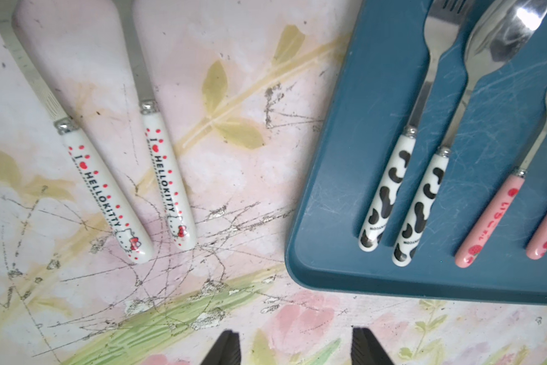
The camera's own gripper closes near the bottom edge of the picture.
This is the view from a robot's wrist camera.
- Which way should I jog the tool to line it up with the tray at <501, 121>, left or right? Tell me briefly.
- right
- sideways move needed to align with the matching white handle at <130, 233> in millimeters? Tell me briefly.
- 97 millimeters to the left, roughly.
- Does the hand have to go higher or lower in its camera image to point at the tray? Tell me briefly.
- Up.
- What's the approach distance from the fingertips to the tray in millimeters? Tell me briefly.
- 131 millimeters forward.
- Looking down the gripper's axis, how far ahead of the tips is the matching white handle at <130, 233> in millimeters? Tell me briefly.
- Approximately 72 millimeters.
